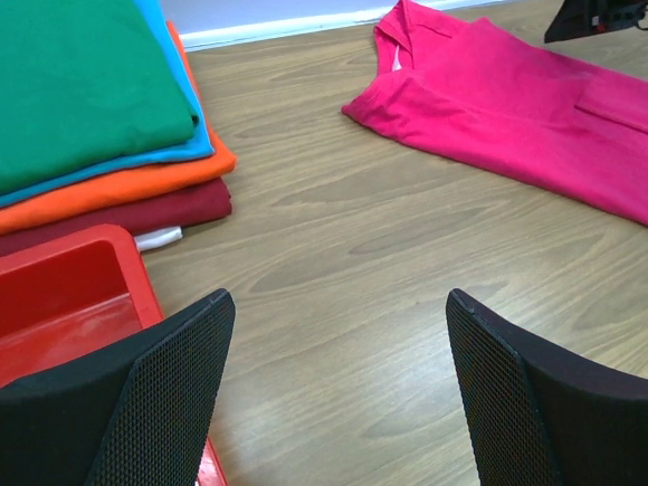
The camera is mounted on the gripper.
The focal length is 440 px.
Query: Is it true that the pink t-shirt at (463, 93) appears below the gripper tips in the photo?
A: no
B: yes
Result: A: no
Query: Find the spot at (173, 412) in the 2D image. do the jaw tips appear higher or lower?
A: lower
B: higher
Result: B: higher
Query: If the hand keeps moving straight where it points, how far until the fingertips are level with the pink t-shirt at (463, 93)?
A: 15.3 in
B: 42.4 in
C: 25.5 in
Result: A: 15.3 in
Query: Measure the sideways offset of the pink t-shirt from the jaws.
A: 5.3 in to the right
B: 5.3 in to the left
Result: A: 5.3 in to the right
